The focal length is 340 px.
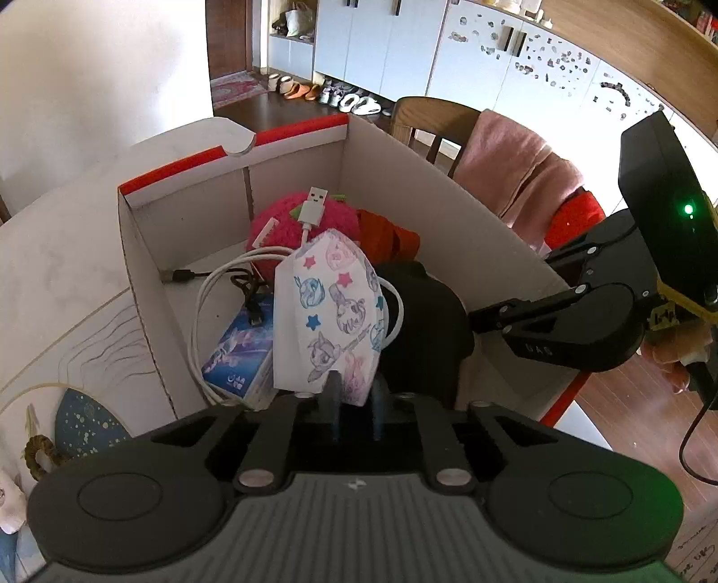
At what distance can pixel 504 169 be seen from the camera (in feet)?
1.723

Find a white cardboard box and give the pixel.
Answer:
[148,269]

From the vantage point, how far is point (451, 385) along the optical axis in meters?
0.179

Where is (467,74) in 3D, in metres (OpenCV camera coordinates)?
(0.578, -1.169, 1.395)

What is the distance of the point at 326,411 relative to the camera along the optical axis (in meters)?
0.093

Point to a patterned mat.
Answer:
[81,430]

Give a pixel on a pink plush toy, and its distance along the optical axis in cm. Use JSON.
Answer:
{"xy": [287, 219], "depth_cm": 22.8}

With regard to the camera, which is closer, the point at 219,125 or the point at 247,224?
the point at 247,224

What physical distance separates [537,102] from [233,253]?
163.5 centimetres

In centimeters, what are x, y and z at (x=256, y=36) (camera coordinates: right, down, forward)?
(-85.0, -222.4, 210.7)

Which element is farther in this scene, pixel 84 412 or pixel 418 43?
pixel 418 43

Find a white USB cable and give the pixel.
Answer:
(199,309)

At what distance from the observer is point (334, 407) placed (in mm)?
96

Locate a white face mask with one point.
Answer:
(328, 314)

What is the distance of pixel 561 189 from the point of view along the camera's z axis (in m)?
0.460

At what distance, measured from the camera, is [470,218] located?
0.735ft

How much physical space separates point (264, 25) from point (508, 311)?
3.029 meters

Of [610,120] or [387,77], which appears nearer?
[610,120]

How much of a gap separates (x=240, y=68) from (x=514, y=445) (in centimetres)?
329.2

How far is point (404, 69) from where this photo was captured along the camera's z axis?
1.626 m

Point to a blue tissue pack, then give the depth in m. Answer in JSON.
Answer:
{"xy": [238, 354], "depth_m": 0.198}

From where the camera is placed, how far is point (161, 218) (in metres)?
0.225

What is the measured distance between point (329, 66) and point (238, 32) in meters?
1.035
